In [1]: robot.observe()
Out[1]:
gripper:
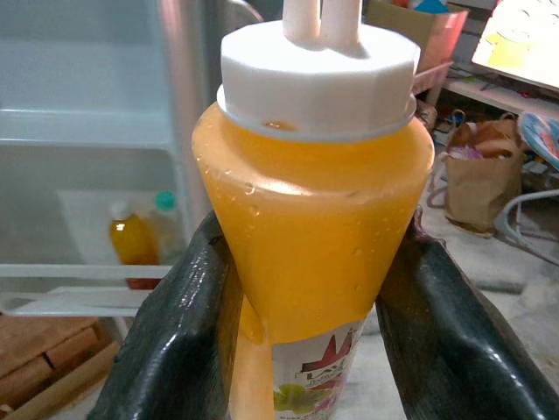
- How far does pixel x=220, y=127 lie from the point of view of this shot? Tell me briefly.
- It's roughly 6.6 cm from the lens.
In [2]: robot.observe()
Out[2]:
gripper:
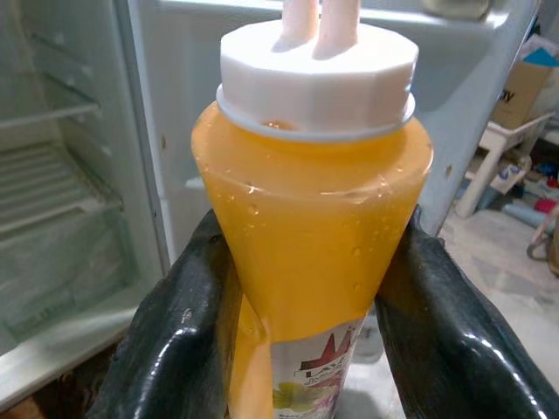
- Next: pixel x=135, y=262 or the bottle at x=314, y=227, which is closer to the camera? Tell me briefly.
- The closer one is the bottle at x=314, y=227.
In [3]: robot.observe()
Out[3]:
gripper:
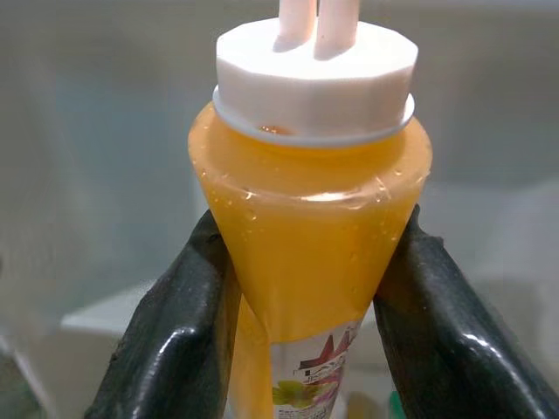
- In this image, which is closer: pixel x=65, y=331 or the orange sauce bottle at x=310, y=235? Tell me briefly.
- The orange sauce bottle at x=310, y=235 is closest.
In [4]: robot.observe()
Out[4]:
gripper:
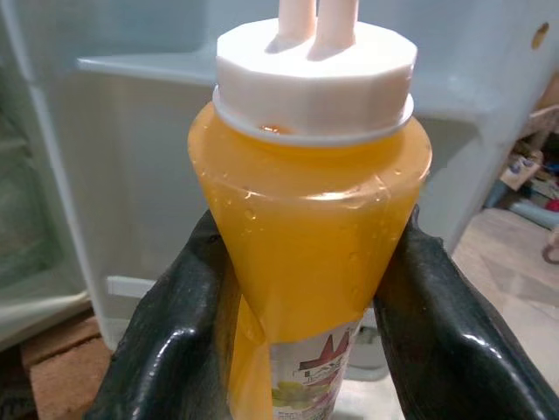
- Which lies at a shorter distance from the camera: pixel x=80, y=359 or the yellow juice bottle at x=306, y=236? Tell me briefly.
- The yellow juice bottle at x=306, y=236 sits closer.
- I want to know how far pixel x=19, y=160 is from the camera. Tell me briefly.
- Roughly 44.3 cm.
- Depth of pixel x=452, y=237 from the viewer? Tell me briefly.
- Roughly 30.3 cm.
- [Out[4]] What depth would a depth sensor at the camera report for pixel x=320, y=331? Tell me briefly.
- Pixel x=320, y=331 sits about 8.1 cm away.
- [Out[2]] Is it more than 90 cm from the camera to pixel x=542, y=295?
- Yes.
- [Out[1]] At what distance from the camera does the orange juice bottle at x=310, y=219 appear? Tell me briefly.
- Somewhere near 5.6 cm.
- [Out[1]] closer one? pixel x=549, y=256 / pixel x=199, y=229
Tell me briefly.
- Pixel x=199, y=229.
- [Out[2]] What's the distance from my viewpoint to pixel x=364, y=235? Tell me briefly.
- It's about 6.2 cm away.
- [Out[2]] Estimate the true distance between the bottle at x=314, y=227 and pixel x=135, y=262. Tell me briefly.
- That's roughly 74.7 cm.
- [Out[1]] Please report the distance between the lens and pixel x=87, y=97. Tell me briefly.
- Somewhere near 43.5 cm.
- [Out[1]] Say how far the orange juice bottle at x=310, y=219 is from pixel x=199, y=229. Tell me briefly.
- That's roughly 2.8 cm.
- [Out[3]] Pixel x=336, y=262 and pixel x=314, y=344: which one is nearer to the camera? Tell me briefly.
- That's pixel x=336, y=262.
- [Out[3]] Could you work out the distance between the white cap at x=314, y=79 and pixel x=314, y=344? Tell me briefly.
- Best guess: 6.1 cm.
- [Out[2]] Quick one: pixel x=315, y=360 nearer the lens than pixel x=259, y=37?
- No.
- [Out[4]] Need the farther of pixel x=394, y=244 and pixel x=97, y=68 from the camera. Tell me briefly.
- Pixel x=97, y=68 lies farther out.
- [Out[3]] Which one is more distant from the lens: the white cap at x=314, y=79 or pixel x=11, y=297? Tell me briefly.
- Pixel x=11, y=297, by depth.
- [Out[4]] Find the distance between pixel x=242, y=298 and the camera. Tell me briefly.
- Depth: 8.1 cm.
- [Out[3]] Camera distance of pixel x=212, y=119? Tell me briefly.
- I'd say 6.7 cm.
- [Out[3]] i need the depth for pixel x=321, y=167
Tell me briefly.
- Pixel x=321, y=167 sits about 5.8 cm away.
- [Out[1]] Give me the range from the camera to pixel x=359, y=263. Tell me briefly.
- It's 6.5 cm away.
